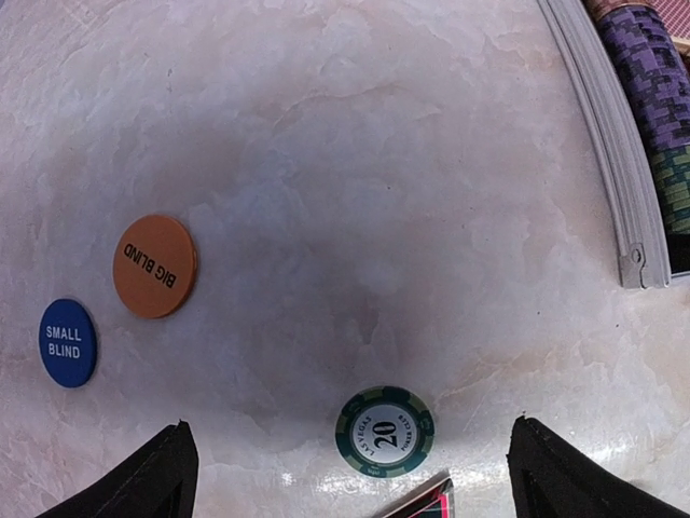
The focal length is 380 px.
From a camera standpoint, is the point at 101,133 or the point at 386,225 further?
the point at 101,133

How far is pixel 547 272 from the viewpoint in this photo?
14.3 centimetres

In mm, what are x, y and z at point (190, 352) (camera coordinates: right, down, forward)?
(-70, 41, 158)

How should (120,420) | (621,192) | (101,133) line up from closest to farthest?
1. (621,192)
2. (120,420)
3. (101,133)

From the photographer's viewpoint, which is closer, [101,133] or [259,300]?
[259,300]

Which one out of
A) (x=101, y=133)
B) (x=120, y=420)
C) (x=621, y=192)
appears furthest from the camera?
(x=101, y=133)

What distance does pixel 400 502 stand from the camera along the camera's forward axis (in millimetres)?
139

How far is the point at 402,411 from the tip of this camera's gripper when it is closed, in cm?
5.3

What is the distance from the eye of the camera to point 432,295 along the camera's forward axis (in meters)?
0.15

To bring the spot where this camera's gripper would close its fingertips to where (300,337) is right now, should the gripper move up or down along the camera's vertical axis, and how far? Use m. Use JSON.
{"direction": "up", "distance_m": 0.019}

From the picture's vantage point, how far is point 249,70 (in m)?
0.17

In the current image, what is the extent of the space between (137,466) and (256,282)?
9.8 centimetres

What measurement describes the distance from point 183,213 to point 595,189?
0.19m

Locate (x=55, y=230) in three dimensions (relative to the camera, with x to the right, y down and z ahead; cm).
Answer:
(-17.0, -1.7, 17.7)

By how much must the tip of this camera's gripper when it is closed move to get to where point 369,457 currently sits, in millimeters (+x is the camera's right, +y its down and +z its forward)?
(8, 30, 48)

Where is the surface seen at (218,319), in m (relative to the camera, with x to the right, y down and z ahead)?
(-0.055, 0.026, 0.158)

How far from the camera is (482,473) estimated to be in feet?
0.45

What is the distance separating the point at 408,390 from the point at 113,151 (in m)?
0.19

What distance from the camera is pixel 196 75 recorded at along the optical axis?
0.576 feet

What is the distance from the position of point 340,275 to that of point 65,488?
0.22 m

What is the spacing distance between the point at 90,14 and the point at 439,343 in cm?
32.2

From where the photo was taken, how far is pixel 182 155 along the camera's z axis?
0.17 metres

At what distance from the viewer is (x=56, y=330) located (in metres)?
0.17

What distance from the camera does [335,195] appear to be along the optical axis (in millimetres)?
158

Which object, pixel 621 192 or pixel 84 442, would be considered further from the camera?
pixel 84 442

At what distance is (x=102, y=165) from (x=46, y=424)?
159mm

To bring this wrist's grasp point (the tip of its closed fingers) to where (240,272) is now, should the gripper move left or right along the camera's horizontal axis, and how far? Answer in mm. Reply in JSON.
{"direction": "left", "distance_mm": 46}
